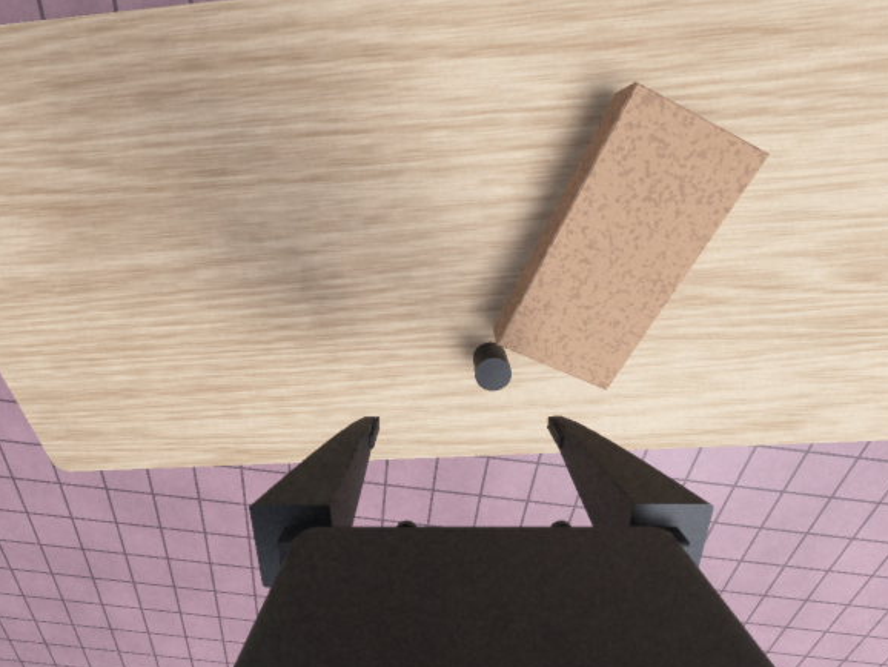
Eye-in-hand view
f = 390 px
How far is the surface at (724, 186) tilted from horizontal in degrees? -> 0°
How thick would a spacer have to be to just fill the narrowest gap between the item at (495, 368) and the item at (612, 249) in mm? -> 6 millimetres
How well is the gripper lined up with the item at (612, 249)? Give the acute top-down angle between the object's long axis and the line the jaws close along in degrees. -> 67°
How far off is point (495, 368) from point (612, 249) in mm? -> 70 millimetres
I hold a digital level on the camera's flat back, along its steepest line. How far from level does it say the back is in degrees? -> 21°
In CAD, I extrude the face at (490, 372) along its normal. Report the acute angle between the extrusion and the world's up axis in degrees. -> 0°
